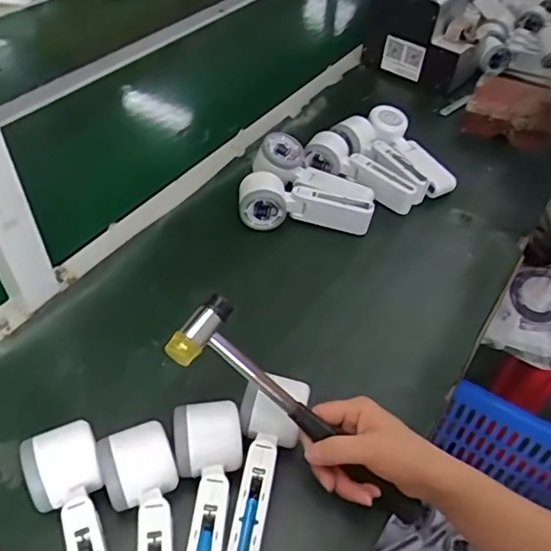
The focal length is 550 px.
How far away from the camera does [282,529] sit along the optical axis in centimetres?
44.8

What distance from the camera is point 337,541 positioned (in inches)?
17.64

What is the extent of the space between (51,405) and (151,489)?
16.5 cm

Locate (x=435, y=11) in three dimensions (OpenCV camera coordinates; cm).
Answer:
(31.9, -52.9, 110.4)

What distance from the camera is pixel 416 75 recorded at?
1.083 meters

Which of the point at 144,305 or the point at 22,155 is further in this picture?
the point at 22,155

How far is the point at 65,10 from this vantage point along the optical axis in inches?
50.80

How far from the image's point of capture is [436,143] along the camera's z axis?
885mm

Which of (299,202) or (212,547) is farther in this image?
(299,202)

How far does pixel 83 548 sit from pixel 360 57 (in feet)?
3.352

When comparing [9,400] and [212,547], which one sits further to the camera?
[9,400]

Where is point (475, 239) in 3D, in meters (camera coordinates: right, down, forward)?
(0.268, -0.048, 0.739)

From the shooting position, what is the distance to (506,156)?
0.902 metres

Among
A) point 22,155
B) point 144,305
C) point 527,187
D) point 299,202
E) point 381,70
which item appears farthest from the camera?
point 22,155

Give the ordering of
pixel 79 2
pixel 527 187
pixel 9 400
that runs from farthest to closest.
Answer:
pixel 79 2 → pixel 527 187 → pixel 9 400

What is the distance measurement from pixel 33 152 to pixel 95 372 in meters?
1.546

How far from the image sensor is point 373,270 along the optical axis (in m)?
0.704

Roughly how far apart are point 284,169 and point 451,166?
281 millimetres

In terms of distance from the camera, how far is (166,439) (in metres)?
0.447

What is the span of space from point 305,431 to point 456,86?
86.2 centimetres

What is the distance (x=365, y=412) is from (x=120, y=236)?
42.3 centimetres

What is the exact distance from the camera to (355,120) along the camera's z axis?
829mm

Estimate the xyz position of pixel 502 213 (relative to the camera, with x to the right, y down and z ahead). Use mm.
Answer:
(325, -88, 790)
